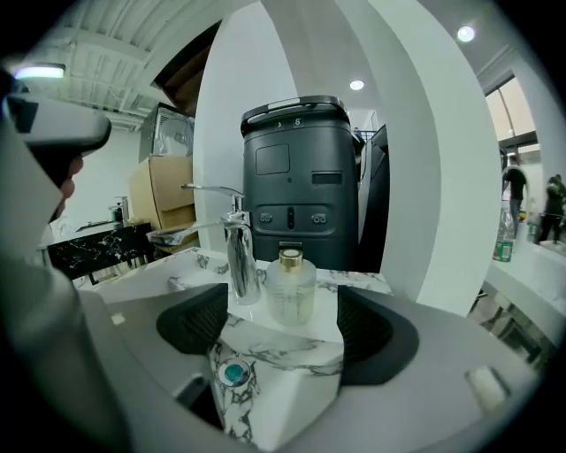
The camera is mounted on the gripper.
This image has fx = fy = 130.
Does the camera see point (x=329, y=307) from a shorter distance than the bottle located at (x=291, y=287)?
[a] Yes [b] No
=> b
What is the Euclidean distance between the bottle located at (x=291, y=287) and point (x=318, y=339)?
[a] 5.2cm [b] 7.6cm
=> b
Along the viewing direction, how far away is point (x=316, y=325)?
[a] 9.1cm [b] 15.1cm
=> b
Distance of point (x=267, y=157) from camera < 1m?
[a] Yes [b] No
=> a
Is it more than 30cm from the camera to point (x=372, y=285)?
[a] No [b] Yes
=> a
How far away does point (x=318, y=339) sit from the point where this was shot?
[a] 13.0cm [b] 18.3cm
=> a
